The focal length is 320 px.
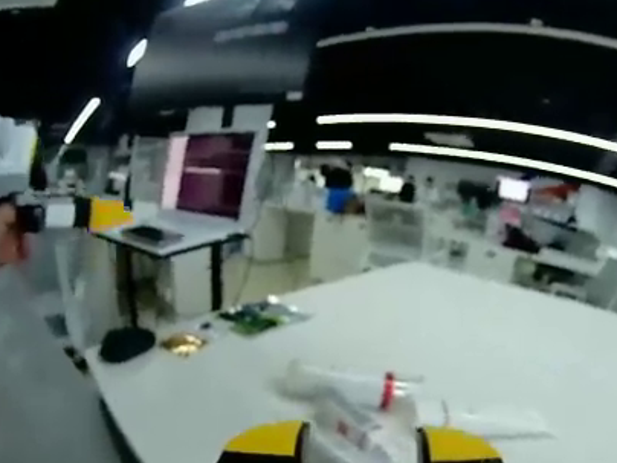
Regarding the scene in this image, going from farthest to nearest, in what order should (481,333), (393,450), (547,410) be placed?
(481,333) > (547,410) > (393,450)

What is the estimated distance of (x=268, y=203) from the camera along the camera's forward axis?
3858 mm

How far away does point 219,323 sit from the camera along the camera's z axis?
0.555 meters

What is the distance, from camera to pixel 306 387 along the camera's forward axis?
0.355 m

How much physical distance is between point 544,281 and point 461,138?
280.0 cm

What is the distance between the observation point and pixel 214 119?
13.706ft

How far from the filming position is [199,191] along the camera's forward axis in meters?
0.834

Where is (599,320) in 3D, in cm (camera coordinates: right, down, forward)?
(88.5, 24.5, 66.9)

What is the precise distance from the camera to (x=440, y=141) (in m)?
4.507

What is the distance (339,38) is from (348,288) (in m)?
3.396

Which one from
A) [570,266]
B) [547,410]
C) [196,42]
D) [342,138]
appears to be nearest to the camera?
[547,410]

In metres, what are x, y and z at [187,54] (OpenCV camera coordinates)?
(-0.353, -0.497, 0.763)

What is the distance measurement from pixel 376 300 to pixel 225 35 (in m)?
0.782

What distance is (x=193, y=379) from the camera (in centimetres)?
37.9

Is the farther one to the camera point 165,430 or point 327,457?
point 165,430

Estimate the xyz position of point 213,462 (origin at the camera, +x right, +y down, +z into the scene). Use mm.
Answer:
(-102, 211, 242)

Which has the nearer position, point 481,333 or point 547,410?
point 547,410

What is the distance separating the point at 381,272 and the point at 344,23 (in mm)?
3094

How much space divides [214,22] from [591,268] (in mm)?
2967

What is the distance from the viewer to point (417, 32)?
110.89 inches

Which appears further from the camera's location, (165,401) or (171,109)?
(171,109)

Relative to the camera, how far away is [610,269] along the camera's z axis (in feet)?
4.774

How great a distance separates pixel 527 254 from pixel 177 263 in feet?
8.351
